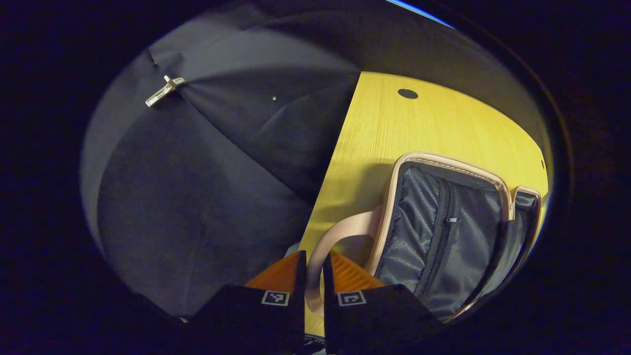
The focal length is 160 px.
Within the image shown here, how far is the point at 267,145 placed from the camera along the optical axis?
1.491ft

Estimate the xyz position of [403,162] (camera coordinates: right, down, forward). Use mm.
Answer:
(103, -22, 163)

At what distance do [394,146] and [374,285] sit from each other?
274 millimetres

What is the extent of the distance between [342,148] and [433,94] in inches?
13.80

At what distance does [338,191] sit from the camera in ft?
0.86

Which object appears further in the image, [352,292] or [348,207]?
[348,207]

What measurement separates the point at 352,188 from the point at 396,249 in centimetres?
13.8

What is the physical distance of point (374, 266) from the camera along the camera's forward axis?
0.12 metres

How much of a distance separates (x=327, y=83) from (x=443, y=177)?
470 millimetres

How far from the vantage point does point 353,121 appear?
0.32 m

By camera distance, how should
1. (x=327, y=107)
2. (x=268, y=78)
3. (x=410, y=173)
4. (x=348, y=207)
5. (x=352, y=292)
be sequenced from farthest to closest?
1. (x=327, y=107)
2. (x=268, y=78)
3. (x=348, y=207)
4. (x=410, y=173)
5. (x=352, y=292)

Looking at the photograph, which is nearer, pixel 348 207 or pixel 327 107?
pixel 348 207

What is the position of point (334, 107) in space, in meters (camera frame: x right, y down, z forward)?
(0.072, -0.289, 0.501)

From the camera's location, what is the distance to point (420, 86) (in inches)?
12.32

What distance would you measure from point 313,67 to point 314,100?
0.13 meters

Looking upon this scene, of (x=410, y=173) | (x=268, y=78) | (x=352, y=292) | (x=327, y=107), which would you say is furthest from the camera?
(x=327, y=107)

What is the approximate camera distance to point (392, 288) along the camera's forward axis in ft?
0.20

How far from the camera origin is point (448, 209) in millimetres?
149

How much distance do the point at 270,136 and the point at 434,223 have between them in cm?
46.4

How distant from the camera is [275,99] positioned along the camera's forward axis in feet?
1.32

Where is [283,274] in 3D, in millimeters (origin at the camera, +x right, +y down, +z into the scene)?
(-21, 73, 88)

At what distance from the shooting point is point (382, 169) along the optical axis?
0.26m
